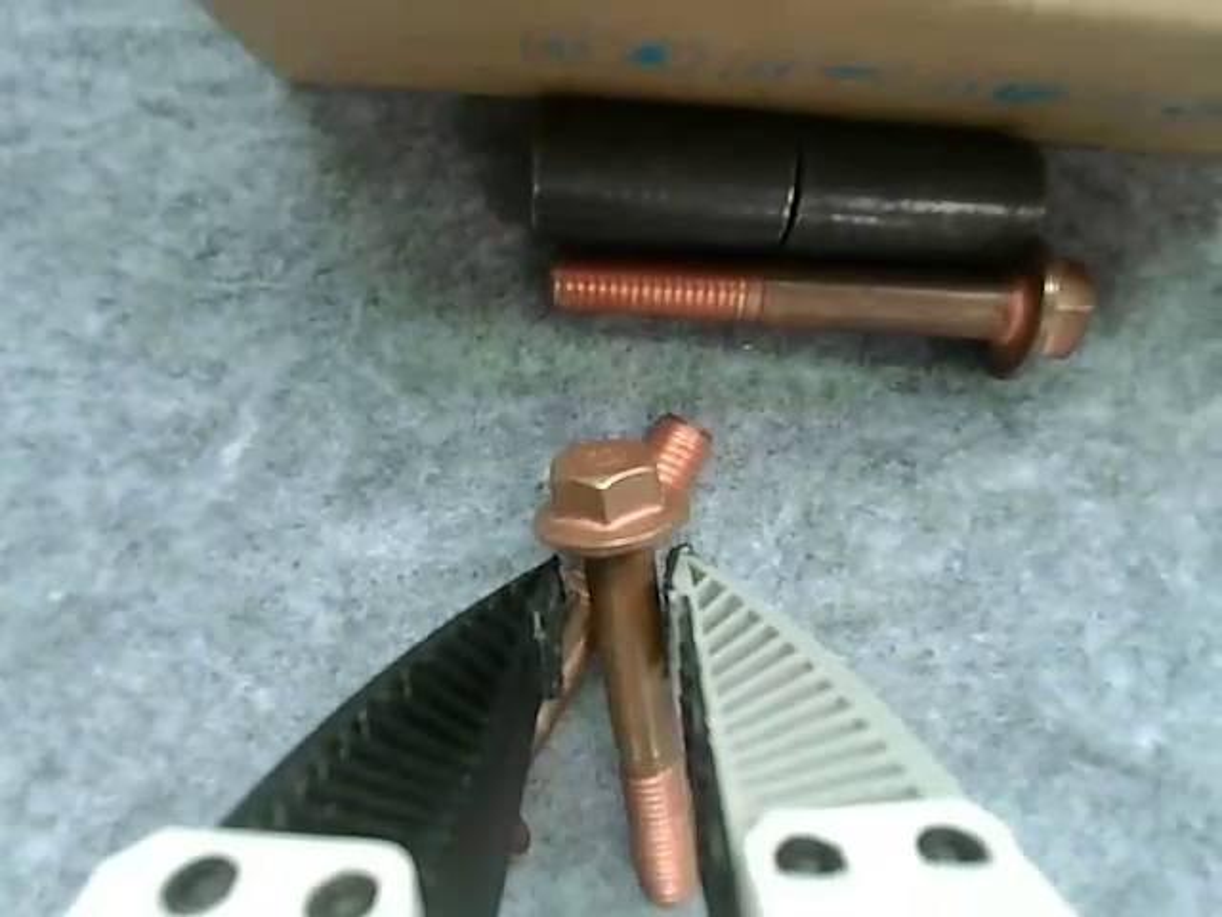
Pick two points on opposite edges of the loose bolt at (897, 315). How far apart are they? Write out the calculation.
True size ≈ 6.5 cm
Edges: (617, 314), (1089, 316)
Size in pixels = √((1089 − 617)² + (316 − 314)²) = 472 px
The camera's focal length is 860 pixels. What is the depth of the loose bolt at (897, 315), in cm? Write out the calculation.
Distance from the camera = focal length × true size ÷ size in pixels = 860 × 6.5 ÷ 472 = 11.8 cm
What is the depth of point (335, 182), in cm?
12.2
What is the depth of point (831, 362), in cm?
13.2
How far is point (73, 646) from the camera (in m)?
0.127
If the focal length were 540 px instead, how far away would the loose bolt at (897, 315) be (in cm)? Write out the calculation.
Distance from the camera = focal length × true size ÷ size in pixels = 540 × 6.5 ÷ 472 = 7.4 cm
